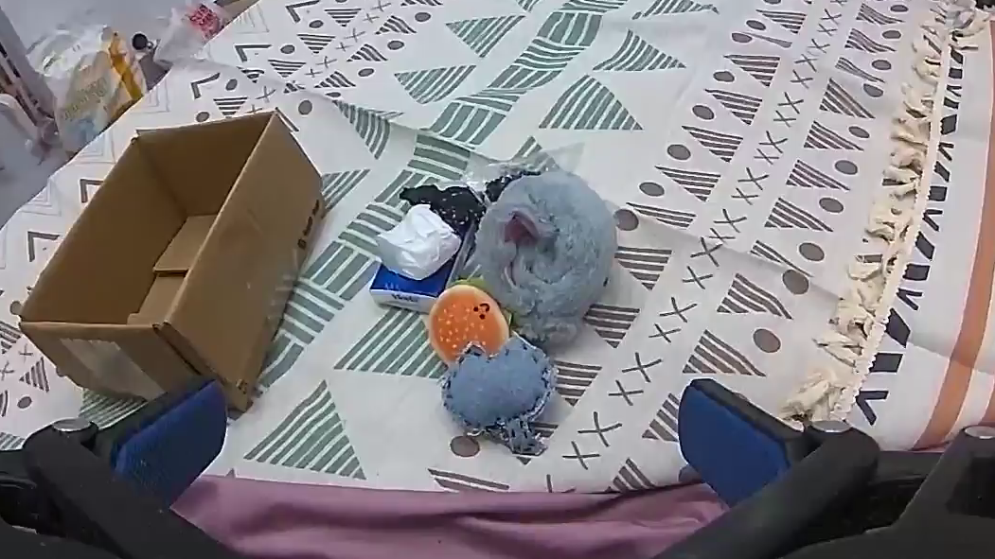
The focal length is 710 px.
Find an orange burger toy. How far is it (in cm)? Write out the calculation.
Location: (470, 323)
Edges: (431, 345), (498, 304)
Apparent size = sqrt((498 - 431)^2 + (345 - 304)^2) = 79 px
Real size ≈ 4.8 cm
Distance from the camera = focal length * real size / apparent size = 710 * 4.8 / 79 = 43.1 cm
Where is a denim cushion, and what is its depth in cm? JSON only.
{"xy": [498, 389], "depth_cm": 37.7}
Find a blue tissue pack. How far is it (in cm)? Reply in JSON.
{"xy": [401, 291], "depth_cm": 44.9}
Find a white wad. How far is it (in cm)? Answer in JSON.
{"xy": [420, 242], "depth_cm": 43.4}
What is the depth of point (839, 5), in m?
0.568
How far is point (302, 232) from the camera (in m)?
0.508
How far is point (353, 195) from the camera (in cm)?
55.8
